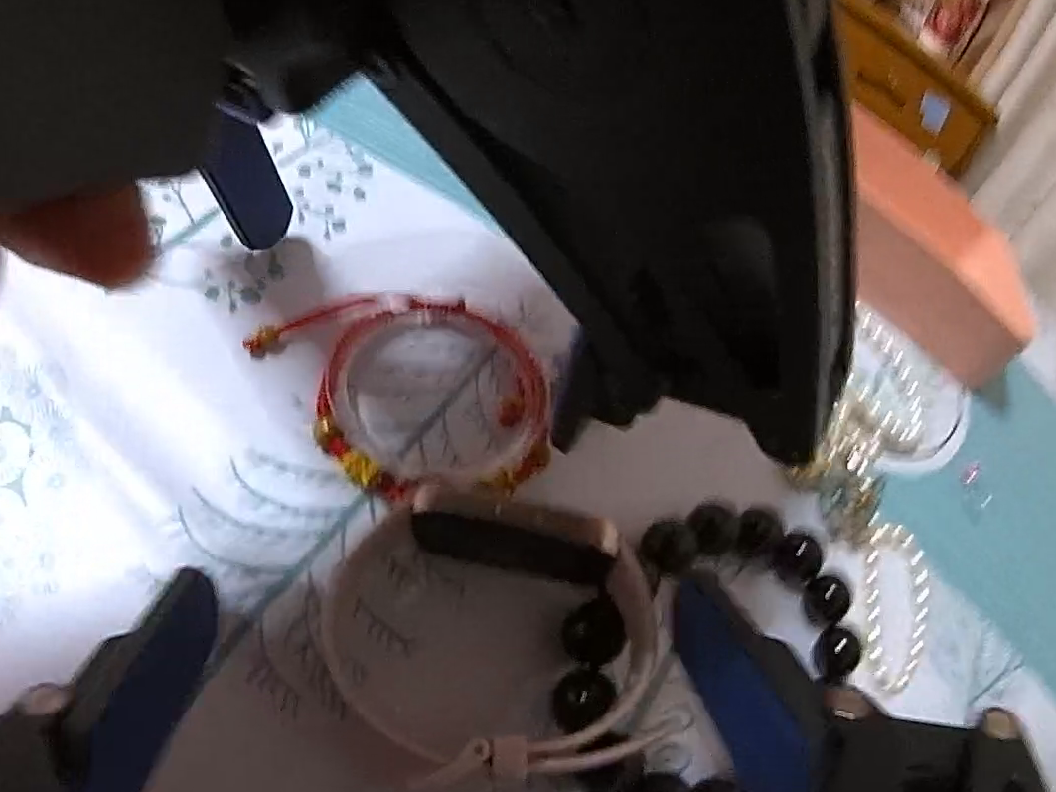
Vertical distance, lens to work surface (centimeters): 14.0
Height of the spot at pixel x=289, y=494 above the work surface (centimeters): 0.0
